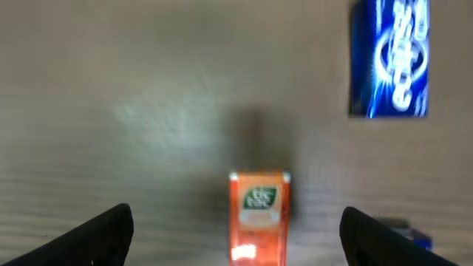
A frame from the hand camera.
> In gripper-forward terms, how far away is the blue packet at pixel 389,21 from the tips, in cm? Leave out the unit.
8.8
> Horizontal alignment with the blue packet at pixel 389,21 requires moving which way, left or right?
right
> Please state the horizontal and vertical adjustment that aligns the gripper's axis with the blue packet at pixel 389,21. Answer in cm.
right by 8.6, up by 7.1
